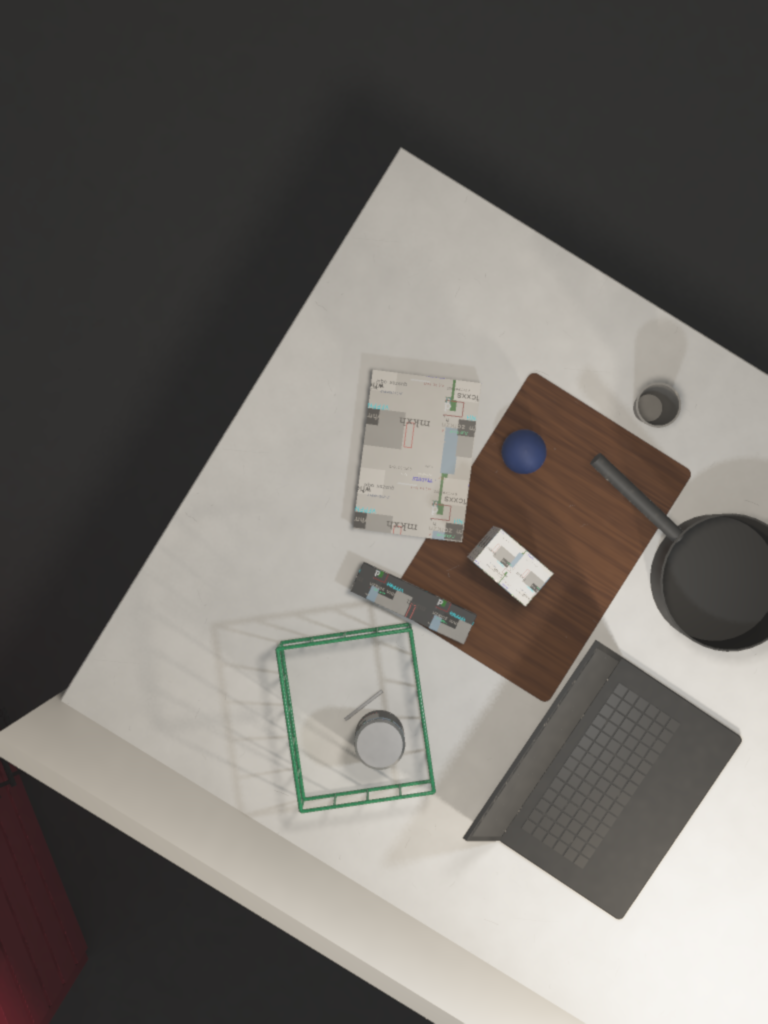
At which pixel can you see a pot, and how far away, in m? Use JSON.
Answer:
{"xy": [706, 571], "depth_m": 2.573}

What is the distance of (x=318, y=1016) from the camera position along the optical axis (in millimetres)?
3262

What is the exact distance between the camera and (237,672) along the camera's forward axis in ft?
8.46

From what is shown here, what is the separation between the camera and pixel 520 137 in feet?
10.62

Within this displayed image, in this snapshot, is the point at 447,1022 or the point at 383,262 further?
the point at 383,262

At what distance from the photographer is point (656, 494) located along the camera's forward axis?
257.4 cm

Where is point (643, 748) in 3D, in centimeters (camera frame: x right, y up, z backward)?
(39.0, -35.5, -256.8)

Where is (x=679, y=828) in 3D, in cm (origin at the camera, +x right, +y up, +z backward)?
(44.4, -47.6, -257.1)

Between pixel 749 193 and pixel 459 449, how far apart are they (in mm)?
1040

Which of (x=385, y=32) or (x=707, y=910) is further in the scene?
(x=385, y=32)

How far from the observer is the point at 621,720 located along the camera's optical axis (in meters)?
2.57

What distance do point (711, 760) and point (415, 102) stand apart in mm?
1397

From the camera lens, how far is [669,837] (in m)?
2.57

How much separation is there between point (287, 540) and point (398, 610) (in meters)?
0.20

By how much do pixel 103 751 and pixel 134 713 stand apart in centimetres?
15.2

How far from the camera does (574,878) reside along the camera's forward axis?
101.25 inches

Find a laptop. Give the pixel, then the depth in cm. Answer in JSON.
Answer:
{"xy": [607, 781], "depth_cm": 257.0}

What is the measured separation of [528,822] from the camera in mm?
2569

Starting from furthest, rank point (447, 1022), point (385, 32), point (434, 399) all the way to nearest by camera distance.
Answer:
1. point (385, 32)
2. point (434, 399)
3. point (447, 1022)
